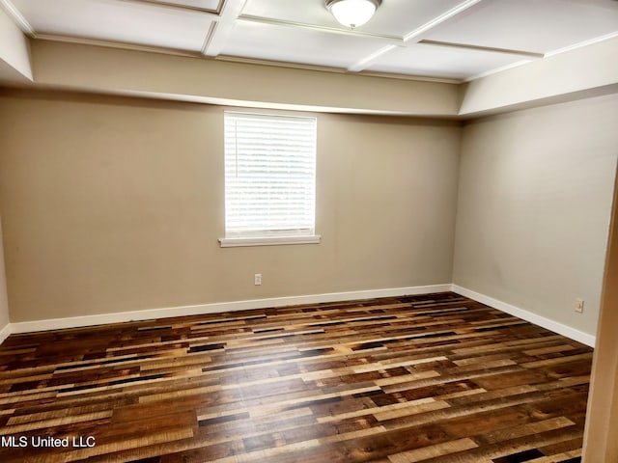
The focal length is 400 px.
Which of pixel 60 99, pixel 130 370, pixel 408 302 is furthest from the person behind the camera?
pixel 408 302

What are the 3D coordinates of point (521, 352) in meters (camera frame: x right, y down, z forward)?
(1.80, 1.02, 3.40)

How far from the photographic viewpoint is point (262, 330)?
12.4 ft

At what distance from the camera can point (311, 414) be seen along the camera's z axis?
8.05 ft

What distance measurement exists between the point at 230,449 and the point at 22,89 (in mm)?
3382

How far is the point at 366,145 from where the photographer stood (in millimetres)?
4609

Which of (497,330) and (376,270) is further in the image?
(376,270)

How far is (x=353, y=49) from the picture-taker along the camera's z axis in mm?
3316

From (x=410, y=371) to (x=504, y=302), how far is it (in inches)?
78.8

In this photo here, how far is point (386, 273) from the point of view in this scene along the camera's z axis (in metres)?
4.91

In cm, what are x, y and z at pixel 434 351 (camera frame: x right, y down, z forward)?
(105, 101, 339)

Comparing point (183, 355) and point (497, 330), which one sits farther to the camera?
point (497, 330)

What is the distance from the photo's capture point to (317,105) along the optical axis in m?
4.00

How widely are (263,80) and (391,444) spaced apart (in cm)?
315

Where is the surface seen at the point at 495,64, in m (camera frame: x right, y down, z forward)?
(1.71, -1.53, 3.68)

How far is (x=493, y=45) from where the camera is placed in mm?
3148

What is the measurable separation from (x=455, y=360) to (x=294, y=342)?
1.33 meters

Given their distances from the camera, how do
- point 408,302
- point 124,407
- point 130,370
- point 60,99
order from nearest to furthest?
point 124,407
point 130,370
point 60,99
point 408,302

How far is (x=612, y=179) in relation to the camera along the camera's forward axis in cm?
324

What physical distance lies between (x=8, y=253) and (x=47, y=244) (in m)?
0.31

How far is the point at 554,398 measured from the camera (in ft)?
8.77

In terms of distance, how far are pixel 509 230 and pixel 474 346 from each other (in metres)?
1.49

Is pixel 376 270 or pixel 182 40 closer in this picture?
pixel 182 40
